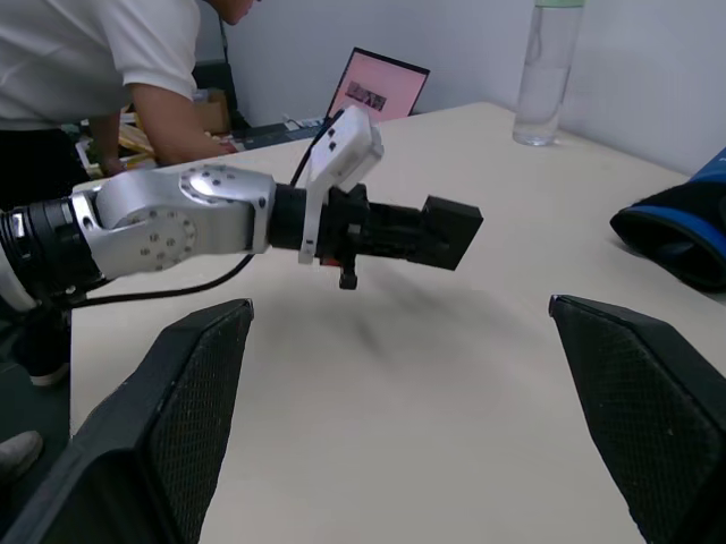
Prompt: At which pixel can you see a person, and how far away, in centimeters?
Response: (115, 57), 73.9cm

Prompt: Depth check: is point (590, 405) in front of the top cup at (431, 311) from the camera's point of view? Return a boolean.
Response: no top cup visible

